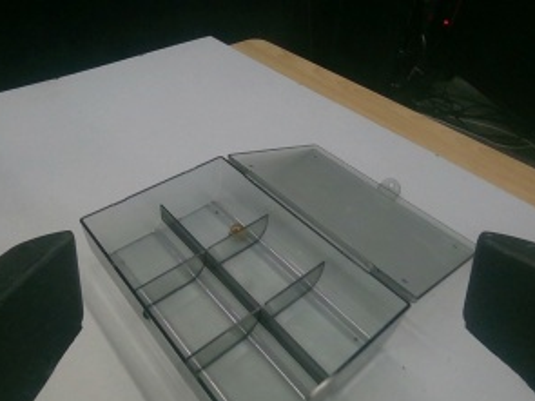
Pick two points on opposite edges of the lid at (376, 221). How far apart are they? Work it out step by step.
True size ≈ 19.2 cm
Edges: (283, 149), (445, 275)
Size in the image = √((445 − 283)² + (275 − 149)²) = 205 px
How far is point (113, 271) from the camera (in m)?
0.256
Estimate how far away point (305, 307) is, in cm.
27.2
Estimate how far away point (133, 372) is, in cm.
24.1
